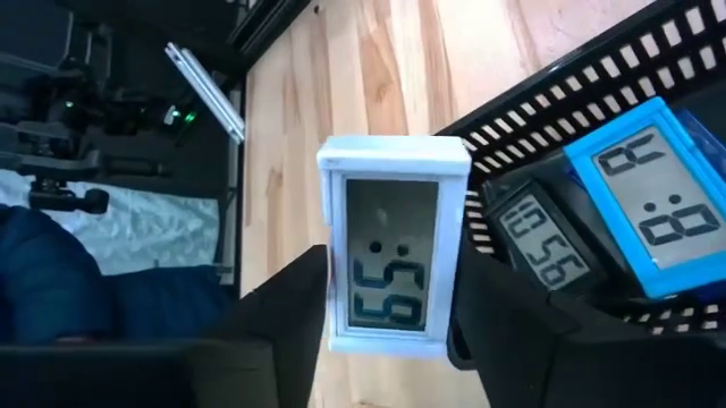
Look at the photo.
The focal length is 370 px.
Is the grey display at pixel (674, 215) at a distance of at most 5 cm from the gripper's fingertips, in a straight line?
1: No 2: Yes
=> 1
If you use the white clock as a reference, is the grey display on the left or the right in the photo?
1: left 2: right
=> 2
